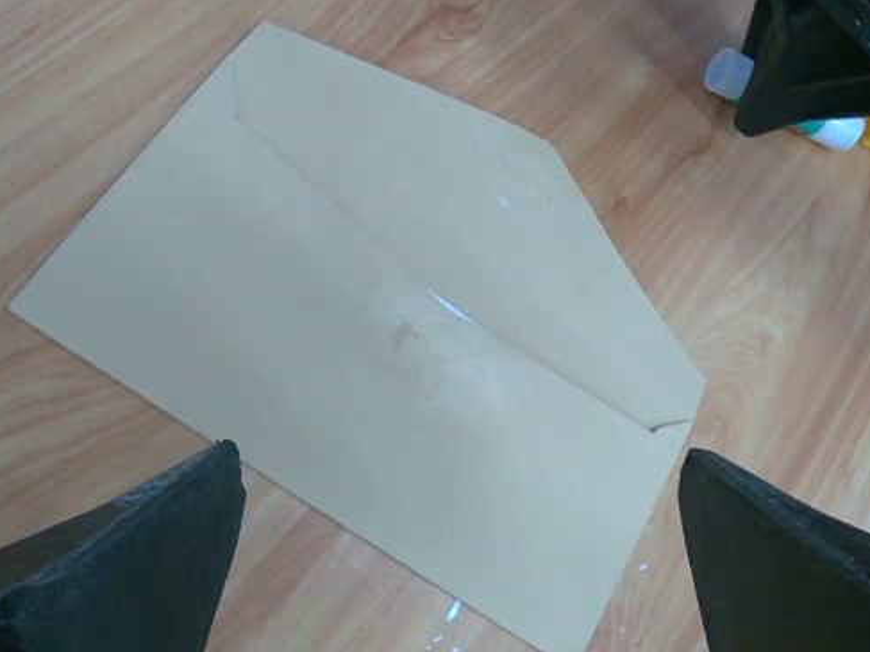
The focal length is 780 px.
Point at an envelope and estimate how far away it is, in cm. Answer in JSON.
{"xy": [340, 277], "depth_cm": 26.4}
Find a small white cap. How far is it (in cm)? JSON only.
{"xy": [729, 68], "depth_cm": 34.5}
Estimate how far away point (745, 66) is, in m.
0.343
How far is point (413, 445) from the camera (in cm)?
26.4
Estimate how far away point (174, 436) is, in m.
0.236
